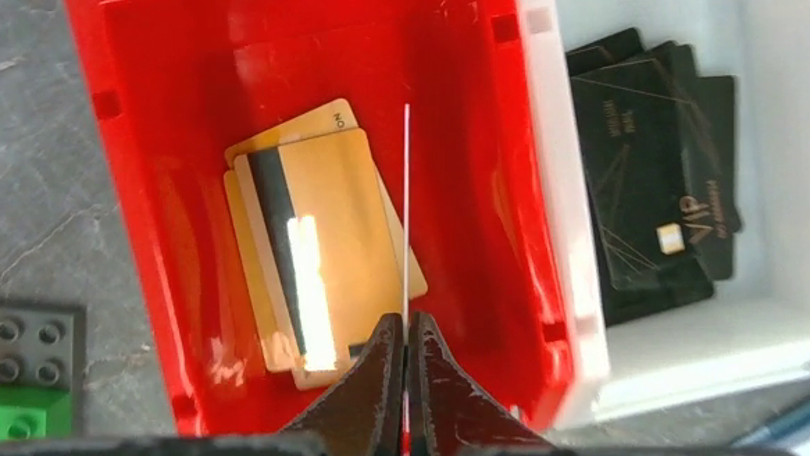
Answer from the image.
Input: What gripper opening do I need for the tan-gold credit card at (309, 186) in centimeters? Digits only.
Output: 5.3
Input: If you measured the tan-gold credit card at (309, 186) with a tape, what would you get along its longest side in centimeters? Digits only.
Output: 8.6
Input: camera to the tan-gold credit card at (309, 186) distance pls
(Unit: centimeters) Digits only.
Output: 24.0
